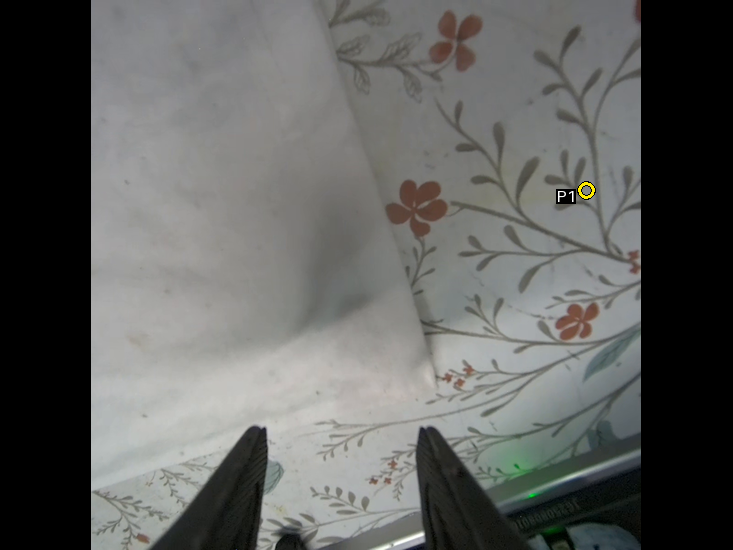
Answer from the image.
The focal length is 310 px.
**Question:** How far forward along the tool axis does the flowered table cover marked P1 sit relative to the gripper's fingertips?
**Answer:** 42mm.

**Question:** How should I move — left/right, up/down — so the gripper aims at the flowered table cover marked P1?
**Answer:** Right: 84mm, up: 62mm.

